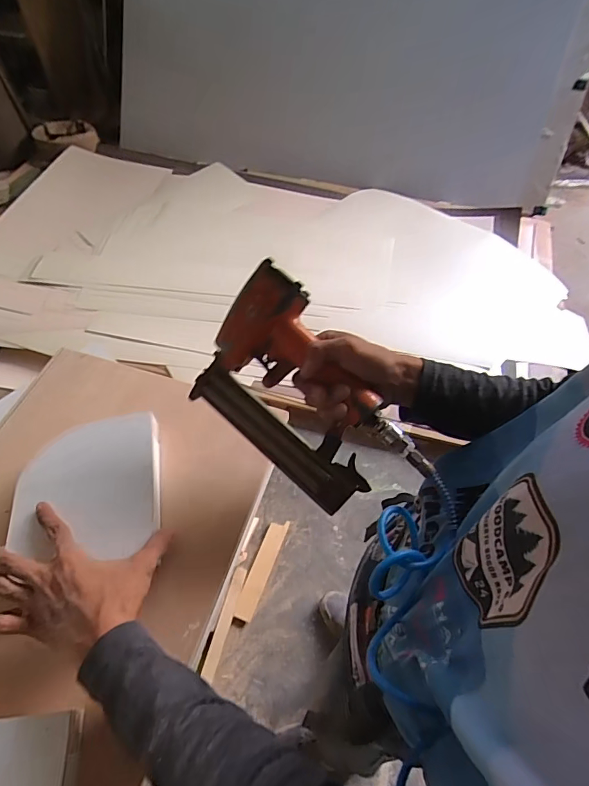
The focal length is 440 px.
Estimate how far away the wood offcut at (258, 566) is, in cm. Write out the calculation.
Endpoints: (280, 524), (238, 622)
Physical size ≈ 33.9 cm
Size in pixels = √((280 − 238)² + (622 − 524)²) = 107 px
Distance from the camera = focal length × physical size ÷ size in pixels = 440 × 33.9 ÷ 107 = 139.4 cm
